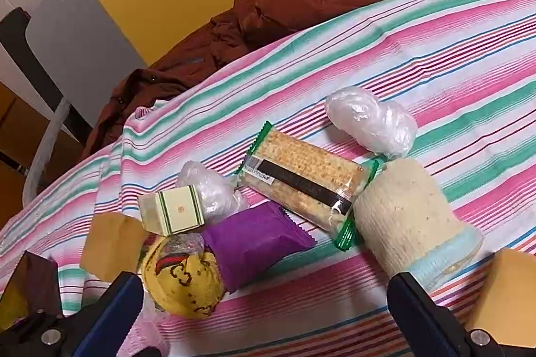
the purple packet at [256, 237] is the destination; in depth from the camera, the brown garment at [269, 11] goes closer
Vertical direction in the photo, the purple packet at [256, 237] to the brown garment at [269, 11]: up.
